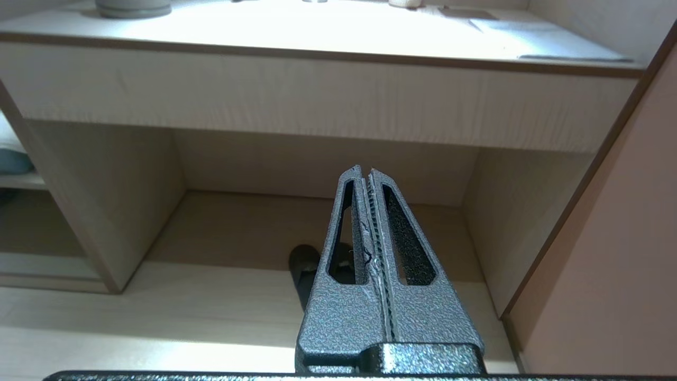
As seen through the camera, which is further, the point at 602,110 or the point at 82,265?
the point at 82,265

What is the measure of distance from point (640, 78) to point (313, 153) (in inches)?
38.05

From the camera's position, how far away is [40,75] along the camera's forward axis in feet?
2.057

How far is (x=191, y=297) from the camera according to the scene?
1056 mm

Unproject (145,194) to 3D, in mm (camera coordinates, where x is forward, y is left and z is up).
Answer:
(1137, 654, -13)

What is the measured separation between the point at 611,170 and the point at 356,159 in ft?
2.685

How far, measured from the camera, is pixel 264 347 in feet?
3.107

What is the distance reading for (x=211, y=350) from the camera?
937 mm

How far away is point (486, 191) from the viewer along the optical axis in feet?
3.842

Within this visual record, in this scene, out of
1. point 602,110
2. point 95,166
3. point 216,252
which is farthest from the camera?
point 216,252

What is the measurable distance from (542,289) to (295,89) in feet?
2.501

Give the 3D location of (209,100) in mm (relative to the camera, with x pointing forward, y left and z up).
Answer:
(640, 246, 169)

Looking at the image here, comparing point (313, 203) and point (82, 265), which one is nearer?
point (82, 265)

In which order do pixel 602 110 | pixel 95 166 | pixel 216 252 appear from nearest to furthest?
pixel 602 110 < pixel 95 166 < pixel 216 252

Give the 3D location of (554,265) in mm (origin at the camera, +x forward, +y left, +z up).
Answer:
(799, -507, -177)

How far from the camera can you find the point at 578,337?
0.710 meters

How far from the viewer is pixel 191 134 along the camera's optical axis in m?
1.288

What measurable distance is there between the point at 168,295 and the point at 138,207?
0.991 feet

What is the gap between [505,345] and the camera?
38.52 inches

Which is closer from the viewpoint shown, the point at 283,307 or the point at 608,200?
the point at 608,200

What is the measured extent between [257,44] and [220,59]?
72 mm

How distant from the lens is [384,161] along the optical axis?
1.316m

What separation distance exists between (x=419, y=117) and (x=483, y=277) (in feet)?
2.497
